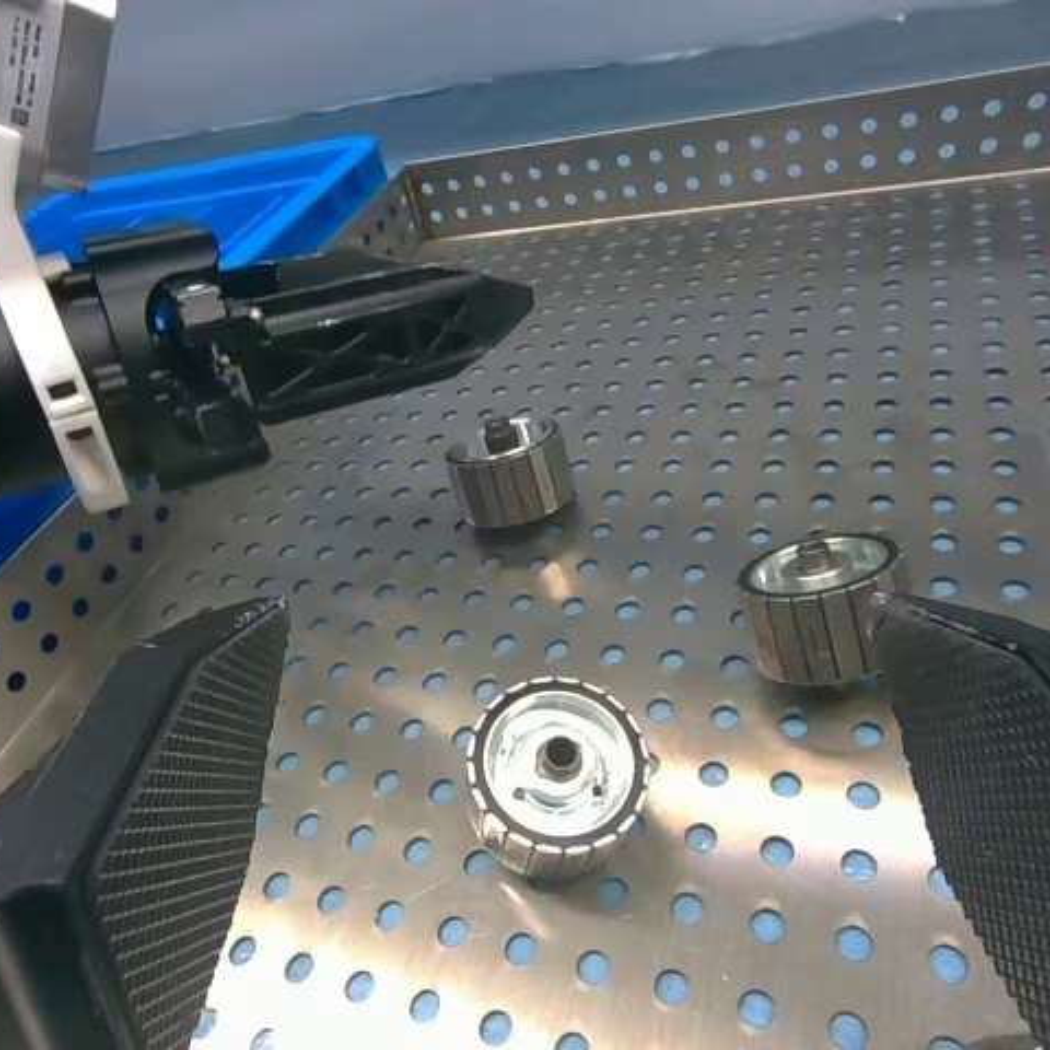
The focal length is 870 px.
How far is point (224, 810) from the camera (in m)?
0.080
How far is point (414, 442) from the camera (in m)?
0.346
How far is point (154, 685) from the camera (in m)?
0.074
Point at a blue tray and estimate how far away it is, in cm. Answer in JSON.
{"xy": [313, 187], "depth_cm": 42.3}
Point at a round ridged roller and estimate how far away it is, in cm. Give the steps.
Position in the image: (790, 624)
Edges: (823, 537), (823, 685)
Span in the image = 685 - 537 = 148 px
True span: about 3.5 cm
Distance from the camera = focal length * true span / span in the image = 870 * 3.5 / 148 = 20.6 cm
